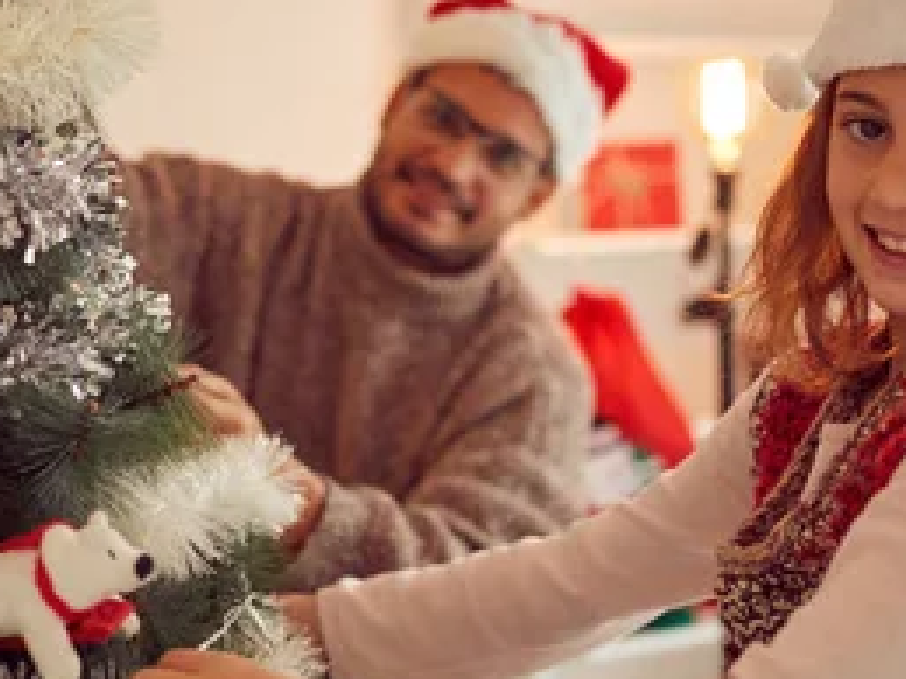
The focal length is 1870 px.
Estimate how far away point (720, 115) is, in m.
3.434
